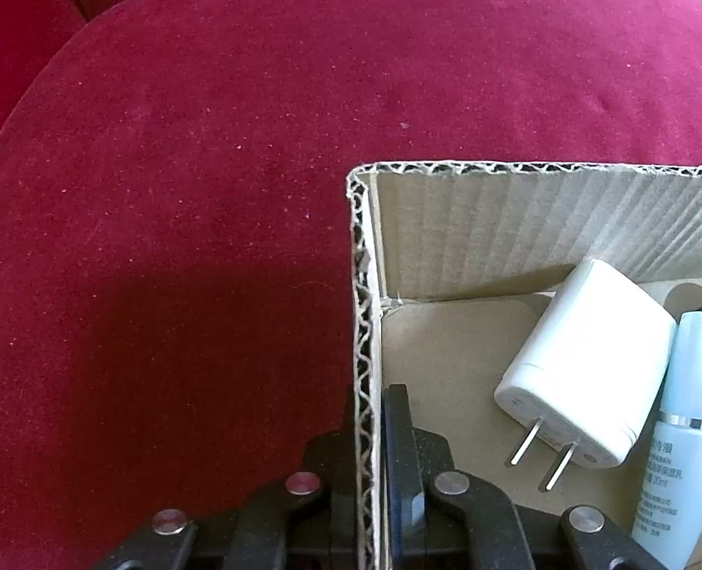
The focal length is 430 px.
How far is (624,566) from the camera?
50 millimetres

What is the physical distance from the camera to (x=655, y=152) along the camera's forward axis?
0.687 feet

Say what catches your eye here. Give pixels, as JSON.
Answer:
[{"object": "white plug adapter", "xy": [587, 364]}, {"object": "pale blue bottle", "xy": [689, 433]}, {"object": "open cardboard box", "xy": [361, 294]}]

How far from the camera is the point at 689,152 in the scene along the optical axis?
0.669 feet

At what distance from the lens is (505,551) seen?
0.05m
